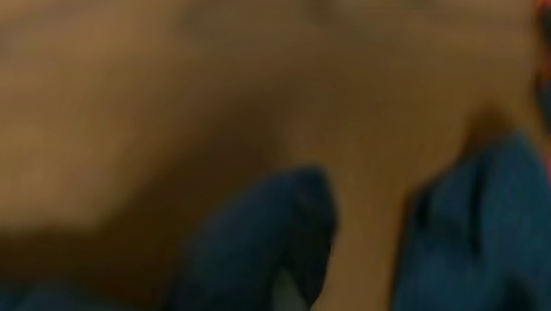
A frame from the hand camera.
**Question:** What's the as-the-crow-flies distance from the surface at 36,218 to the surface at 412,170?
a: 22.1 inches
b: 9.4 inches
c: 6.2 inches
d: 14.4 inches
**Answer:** b

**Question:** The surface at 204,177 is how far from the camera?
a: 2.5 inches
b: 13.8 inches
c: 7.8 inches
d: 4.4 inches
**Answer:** b

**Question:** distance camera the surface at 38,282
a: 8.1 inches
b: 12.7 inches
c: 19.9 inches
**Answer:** b

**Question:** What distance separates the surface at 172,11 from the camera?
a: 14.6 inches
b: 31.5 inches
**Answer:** a

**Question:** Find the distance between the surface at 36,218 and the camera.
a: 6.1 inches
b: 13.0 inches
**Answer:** b

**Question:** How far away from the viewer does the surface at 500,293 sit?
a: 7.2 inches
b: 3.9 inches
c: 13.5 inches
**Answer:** c

